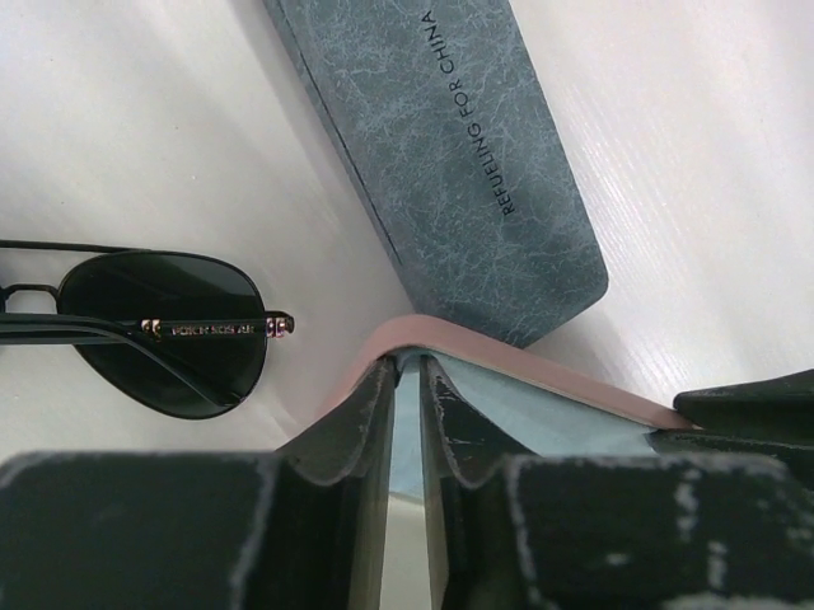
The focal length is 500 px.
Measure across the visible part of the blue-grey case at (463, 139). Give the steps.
Real size ≈ 7.2 cm
Edges: (357, 191), (545, 100)
Apparent size = √((545 − 357)² + (191 − 100)²) = 209 px
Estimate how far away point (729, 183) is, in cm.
24.6
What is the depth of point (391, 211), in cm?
16.0
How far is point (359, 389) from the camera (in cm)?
11.4
